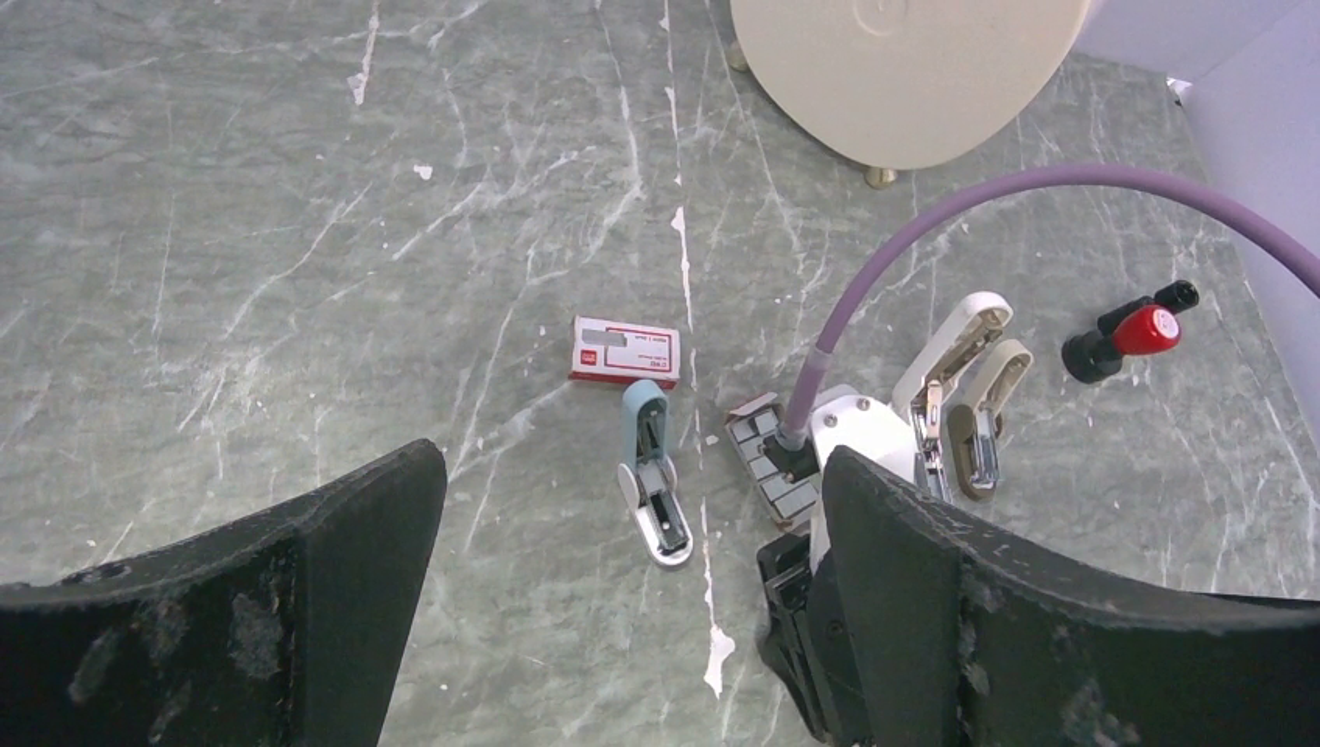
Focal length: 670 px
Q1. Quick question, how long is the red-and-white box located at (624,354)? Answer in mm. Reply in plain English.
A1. I'd say 67 millimetres.

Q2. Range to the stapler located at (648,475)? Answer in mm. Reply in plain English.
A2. The depth is 396 millimetres.

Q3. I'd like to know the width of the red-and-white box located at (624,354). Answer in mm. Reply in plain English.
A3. Close to 40 millimetres.

